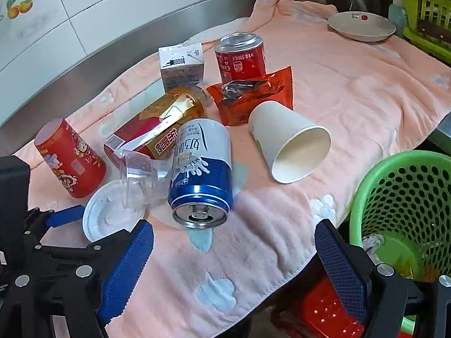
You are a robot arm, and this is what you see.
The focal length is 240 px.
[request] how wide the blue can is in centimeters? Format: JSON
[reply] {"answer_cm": 5.9}
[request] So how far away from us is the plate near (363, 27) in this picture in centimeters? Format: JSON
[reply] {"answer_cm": 48.9}
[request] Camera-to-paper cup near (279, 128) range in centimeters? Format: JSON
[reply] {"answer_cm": 24.1}
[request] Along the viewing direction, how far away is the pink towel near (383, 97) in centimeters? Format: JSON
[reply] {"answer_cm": 31.9}
